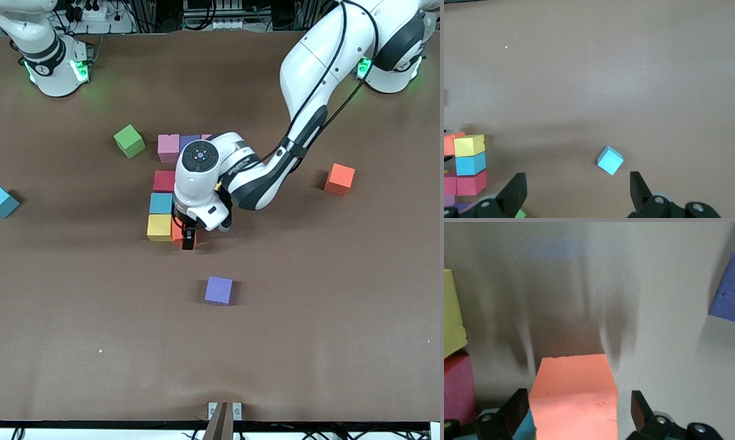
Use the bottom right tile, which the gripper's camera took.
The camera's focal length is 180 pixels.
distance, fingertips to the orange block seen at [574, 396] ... 53 mm
